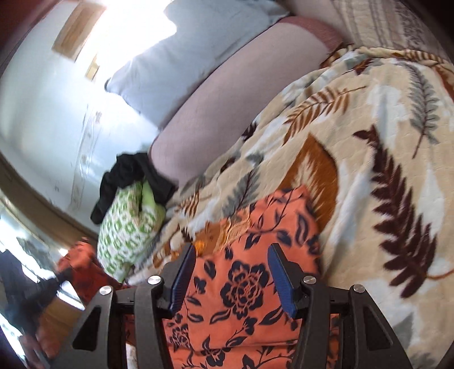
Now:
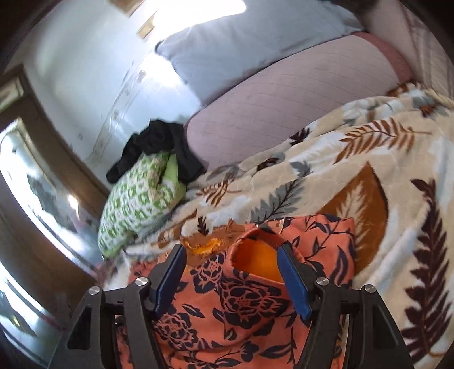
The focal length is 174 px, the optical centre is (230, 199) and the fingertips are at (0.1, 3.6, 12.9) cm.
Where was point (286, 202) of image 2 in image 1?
[248, 191]
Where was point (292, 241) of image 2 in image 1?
[258, 221]
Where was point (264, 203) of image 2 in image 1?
[231, 198]
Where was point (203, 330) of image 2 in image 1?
[199, 328]
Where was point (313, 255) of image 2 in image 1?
[277, 225]
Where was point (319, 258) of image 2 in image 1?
[282, 225]
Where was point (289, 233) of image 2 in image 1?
[255, 215]
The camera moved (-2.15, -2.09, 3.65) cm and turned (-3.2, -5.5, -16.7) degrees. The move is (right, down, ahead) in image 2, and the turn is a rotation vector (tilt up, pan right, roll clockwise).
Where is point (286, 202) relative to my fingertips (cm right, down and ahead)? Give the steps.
Match in image 1: (248, 191)
Lens distortion: too large to triangulate
Estimated depth ≈ 26.3 cm
Right of the camera ≈ 8.7 cm
Down from the camera ≈ 0.5 cm
Offset = (right, down, depth) - fingertips = (8.7, 0.5, 26.3) - (0.1, 3.6, 12.9) = (8.6, -3.1, 13.4) cm
Between the fingers? no
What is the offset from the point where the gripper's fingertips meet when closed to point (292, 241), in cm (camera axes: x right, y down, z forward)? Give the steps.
Match in image 1: (258, 221)
Lens distortion: too large to triangulate
Estimated depth ≈ 19.5 cm
Right of the camera ≈ 7.4 cm
Down from the camera ≈ 5.0 cm
Offset = (right, down, depth) - fingertips = (7.4, 5.0, 19.5) - (0.1, 3.6, 12.9) = (7.3, 1.4, 6.6) cm
Between the fingers? no
